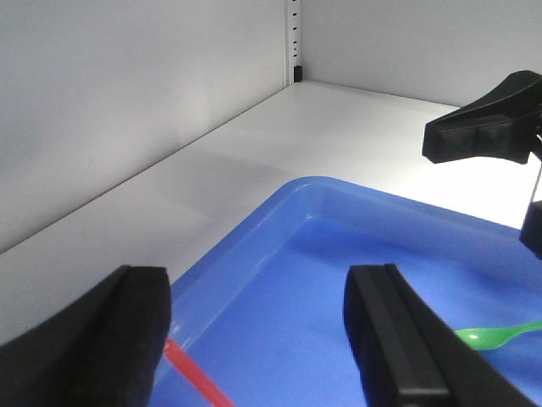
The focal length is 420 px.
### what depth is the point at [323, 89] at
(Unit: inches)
26 inches or so.

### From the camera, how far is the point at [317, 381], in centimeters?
That's 25 centimeters.

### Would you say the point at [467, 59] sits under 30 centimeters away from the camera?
No.

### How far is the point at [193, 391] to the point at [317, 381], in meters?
roughly 0.07 meters

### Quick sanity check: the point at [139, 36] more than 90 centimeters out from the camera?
No.

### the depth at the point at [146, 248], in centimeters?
The depth is 37 centimeters.

